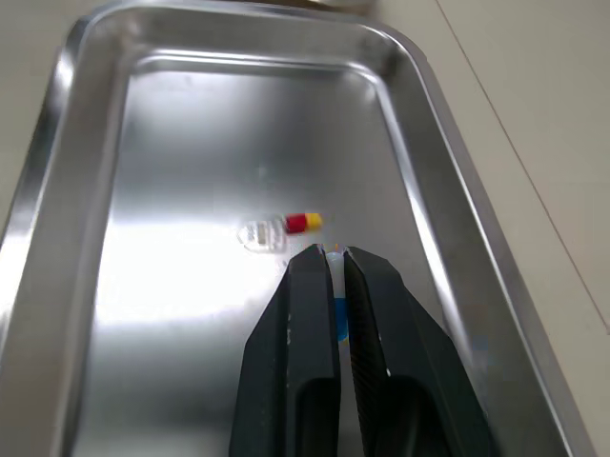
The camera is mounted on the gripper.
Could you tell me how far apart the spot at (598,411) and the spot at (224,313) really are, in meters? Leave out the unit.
0.174

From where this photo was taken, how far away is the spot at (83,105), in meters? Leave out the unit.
0.179

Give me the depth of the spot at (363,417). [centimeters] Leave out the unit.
7.3

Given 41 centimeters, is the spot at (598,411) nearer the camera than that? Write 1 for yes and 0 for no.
1

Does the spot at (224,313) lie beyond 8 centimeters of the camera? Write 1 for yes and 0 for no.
1

